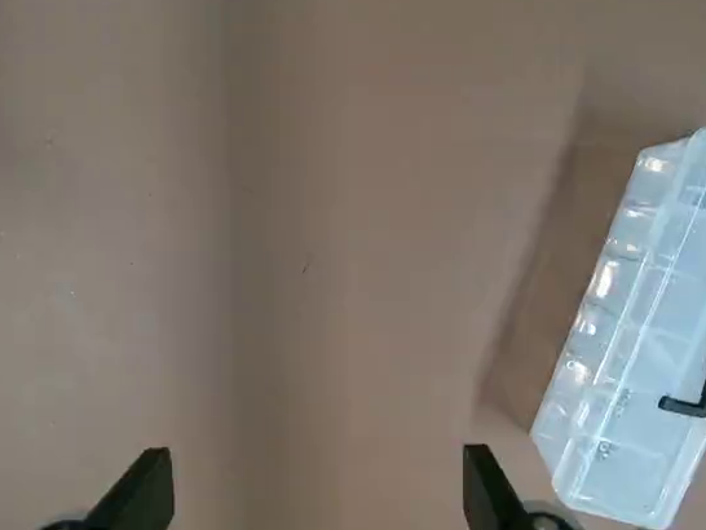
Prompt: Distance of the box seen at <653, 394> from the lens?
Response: about 46.5 centimeters

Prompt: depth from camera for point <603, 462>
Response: about 47.9 centimeters

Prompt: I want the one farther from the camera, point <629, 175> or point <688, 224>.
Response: point <629, 175>

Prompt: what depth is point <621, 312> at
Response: about 46.1 centimeters

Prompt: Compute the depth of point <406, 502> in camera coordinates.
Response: about 59.2 centimeters

